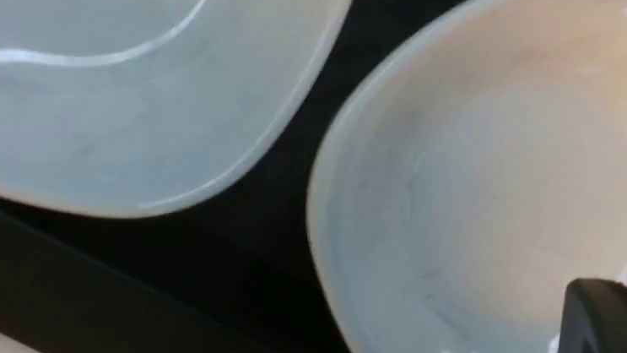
The point at [45, 116] appears at a camera distance of 172 mm.
A straight line from the point at [45, 116] to the point at [591, 71] would be 136 mm long.
From the viewpoint of this photo, the point at [523, 302] is 216 mm away.
